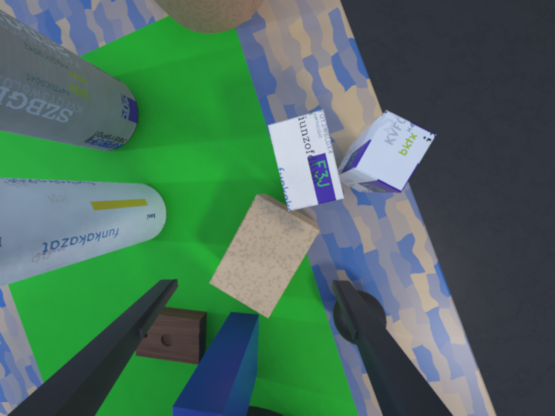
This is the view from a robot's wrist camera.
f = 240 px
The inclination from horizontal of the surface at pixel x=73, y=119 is 90°.
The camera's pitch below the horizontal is 82°.
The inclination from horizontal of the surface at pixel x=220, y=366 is 90°.
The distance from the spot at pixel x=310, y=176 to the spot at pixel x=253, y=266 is 0.081m.
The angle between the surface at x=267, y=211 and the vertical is 90°.
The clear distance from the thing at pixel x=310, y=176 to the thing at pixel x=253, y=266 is 0.005m.
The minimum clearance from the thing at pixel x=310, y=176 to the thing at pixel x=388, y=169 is 0.006m.
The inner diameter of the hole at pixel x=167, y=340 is 0.012m.
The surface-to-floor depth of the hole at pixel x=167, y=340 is 0.003m.
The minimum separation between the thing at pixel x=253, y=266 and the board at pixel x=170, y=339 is 0.048m.
